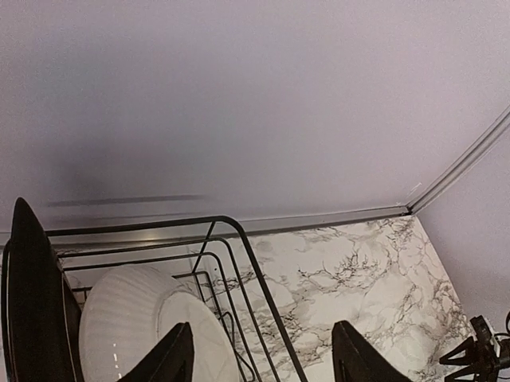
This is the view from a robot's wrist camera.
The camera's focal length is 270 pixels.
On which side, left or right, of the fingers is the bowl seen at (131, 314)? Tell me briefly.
To center on the bowl seen at (131, 314), the arm must translate left.
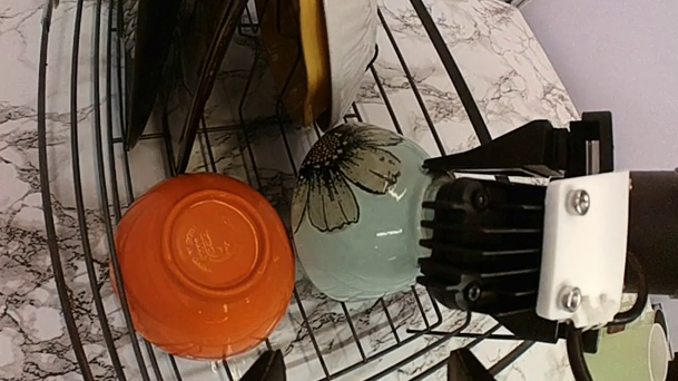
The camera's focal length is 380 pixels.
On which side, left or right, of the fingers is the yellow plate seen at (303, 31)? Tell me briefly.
To center on the yellow plate seen at (303, 31), the arm must translate left.
